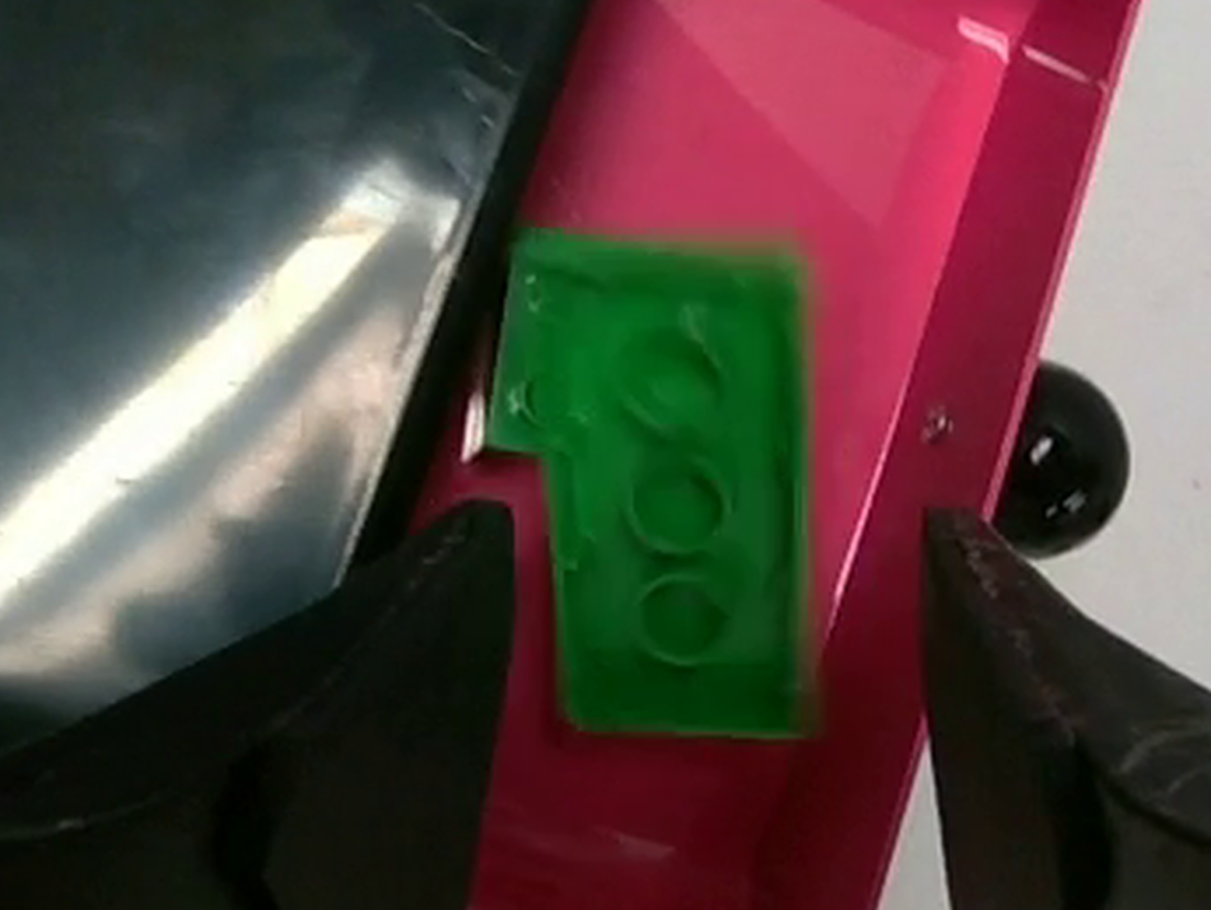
### Find the true width of the green lego near [652, 376].
About 3.5 centimeters.

### Need the green lego near [652, 376]'s length.
About 6.5 centimeters.

### How far away does the green lego near [652, 376] sit from the point where this was shot?
About 18.6 centimeters.

